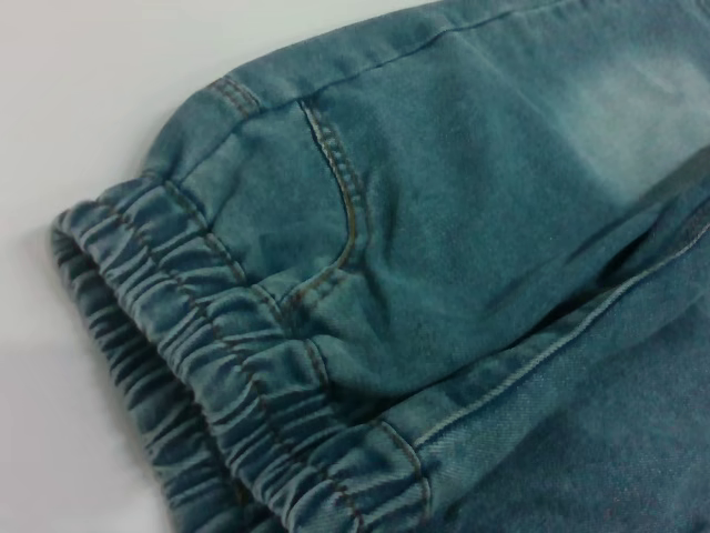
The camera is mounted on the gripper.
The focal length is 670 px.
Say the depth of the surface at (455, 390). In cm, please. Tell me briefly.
That's 22.7 centimetres.
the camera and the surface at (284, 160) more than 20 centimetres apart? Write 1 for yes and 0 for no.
1
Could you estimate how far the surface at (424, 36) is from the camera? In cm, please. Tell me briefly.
I'd estimate 34.5 centimetres.
